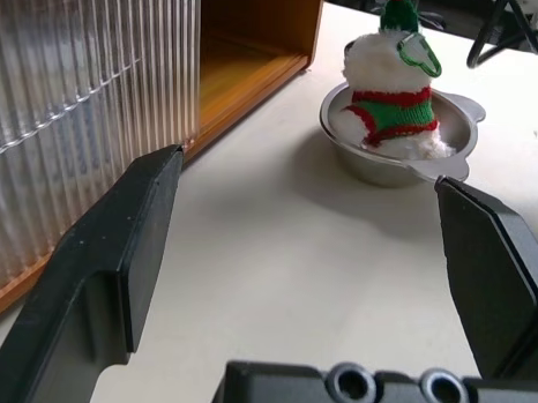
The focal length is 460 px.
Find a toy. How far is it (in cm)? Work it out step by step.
Location: (390, 69)
Edge pixels: (347, 81), (440, 68)
Apparent span = sqrt((440 - 347)**2 + (81 - 68)**2) = 94 px
Real span ~ 6.7 cm
Distance from the camera = focal length * real span / apparent span = 460 * 6.7 / 94 = 32.8 cm
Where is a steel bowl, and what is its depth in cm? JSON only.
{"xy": [460, 113], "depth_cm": 36.1}
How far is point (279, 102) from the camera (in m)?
0.432
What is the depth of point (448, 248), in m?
0.103
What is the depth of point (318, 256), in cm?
27.3
